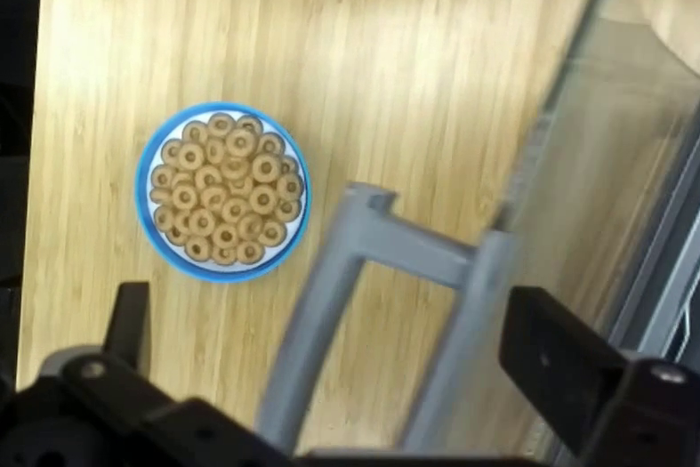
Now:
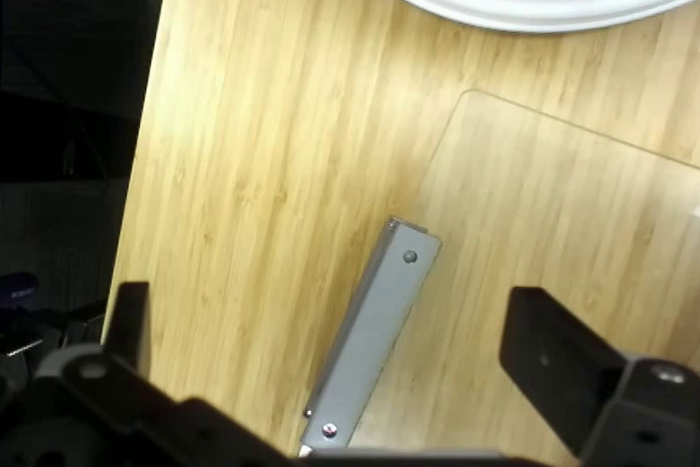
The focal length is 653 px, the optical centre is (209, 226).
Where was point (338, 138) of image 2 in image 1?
[228, 72]
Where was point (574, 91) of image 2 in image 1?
[447, 0]
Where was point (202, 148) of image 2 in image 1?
[98, 97]
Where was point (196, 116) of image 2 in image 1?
[88, 64]
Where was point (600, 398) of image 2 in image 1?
on the gripper
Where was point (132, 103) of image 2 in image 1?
hidden
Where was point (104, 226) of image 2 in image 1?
hidden
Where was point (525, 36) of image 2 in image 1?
out of view
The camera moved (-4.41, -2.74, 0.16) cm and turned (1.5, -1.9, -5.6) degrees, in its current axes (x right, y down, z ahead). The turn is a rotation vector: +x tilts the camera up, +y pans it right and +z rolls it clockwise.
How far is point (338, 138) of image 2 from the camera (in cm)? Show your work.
Same point in image 1: (228, 72)
Lens distortion: small
Corrected for the turn = (228, 72) rotated by (-1.5, 1.9, 5.6) degrees = (264, 93)
Disparity in x = 264 - 338 = -74 px
Pixels from centre = 264 - 209 = 55 px
Depth = (focal length * move right - pixels from centre * move ahead) / disparity = (653 * (-4.41) - 55 * 0.16) / (-74) = (-2879.73 - 8.8) / (-74) = -2888.53 / (-74) = 39.0 cm
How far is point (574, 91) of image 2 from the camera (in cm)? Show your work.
Same point in image 1: (447, 0)
Lens distortion: small
Corrected for the turn = (447, 0) rotated by (-1.5, 1.9, 5.6) degrees = (490, 41)
Disparity in x = 490 - 574 = -84 px
Pixels from centre = 490 - 209 = 281 px
Depth = (focal length * move right - pixels from centre * move ahead) / disparity = (653 * (-4.41) - 281 * 0.16) / (-84) = (-2879.73 - 44.96) / (-84) = -2924.69 / (-84) = 34.8 cm
